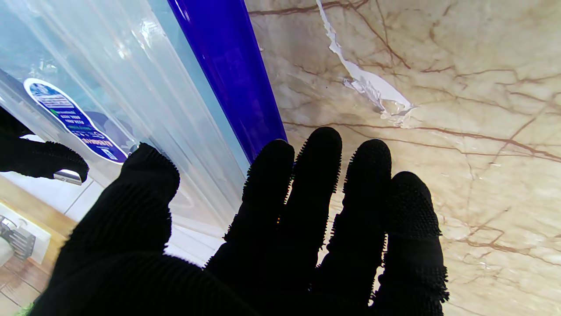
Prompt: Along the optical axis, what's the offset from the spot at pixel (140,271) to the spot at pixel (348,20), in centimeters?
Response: 4.3 cm.

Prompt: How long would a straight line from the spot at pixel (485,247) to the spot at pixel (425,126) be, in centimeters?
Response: 11.1 cm.

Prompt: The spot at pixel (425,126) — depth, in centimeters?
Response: 11.7 cm.

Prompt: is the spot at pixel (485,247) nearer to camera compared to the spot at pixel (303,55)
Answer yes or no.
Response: No.

